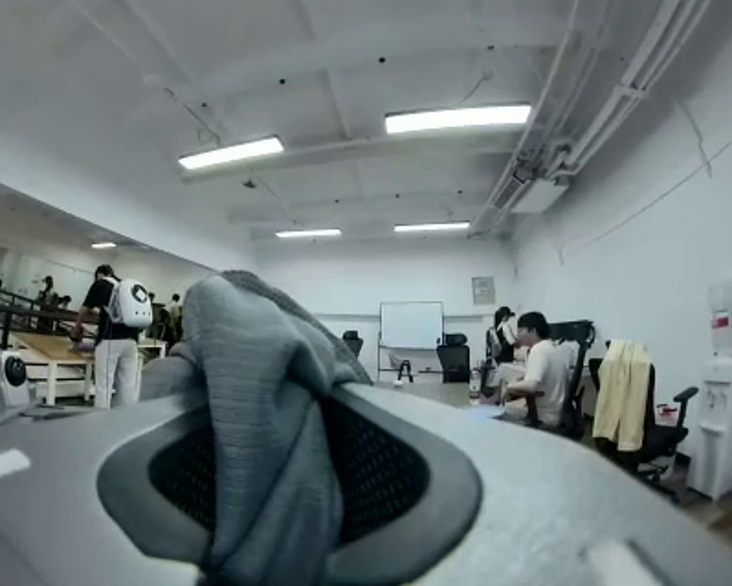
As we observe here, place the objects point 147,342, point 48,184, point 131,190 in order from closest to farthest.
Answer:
point 48,184 < point 131,190 < point 147,342

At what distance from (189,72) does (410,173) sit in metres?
3.146

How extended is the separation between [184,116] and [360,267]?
400.4 centimetres

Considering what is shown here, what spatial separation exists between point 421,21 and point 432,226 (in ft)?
9.495

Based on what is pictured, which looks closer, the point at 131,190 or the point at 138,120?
the point at 138,120

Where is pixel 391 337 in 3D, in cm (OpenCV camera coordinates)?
(48.7, 82.5, 532.6)

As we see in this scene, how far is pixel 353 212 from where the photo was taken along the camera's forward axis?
16.216ft

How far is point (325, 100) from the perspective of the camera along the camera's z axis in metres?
2.497

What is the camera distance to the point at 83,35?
0.992 m

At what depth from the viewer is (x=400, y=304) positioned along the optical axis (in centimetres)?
537.7

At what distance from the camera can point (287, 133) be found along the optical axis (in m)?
2.930

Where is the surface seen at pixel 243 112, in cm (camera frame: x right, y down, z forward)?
(-133.2, -204.3, 250.5)

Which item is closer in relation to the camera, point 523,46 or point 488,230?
point 523,46

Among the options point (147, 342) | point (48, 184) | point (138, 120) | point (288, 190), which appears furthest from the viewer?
point (288, 190)

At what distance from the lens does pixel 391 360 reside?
506.4 cm

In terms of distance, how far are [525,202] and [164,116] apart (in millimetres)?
4767

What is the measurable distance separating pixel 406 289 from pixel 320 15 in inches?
177.15

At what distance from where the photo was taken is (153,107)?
6.861 feet

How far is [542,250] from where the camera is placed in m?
4.202

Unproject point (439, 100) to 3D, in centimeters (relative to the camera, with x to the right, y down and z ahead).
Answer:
(87.6, -198.7, 255.1)

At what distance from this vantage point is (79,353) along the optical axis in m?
1.527

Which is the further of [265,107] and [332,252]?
[332,252]

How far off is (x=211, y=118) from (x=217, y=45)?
98.9 centimetres
